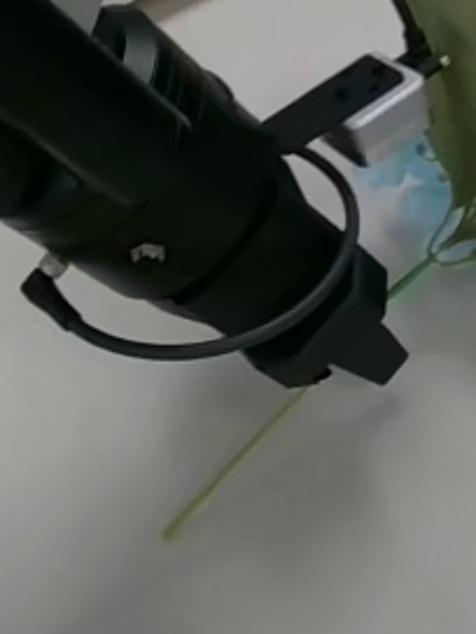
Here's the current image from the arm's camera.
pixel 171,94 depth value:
11.9 inches
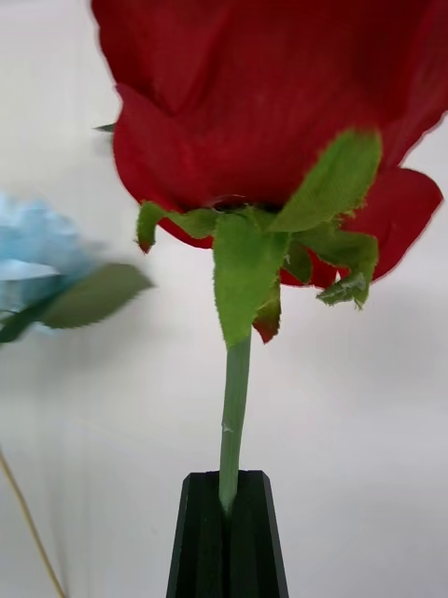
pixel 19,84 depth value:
11.2 inches
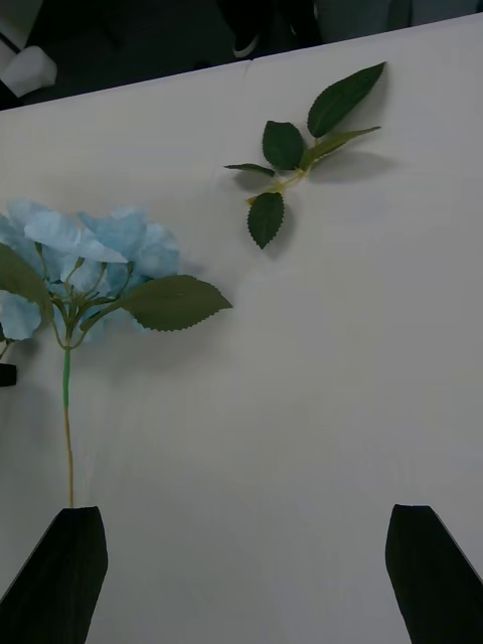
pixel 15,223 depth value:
9.7 inches
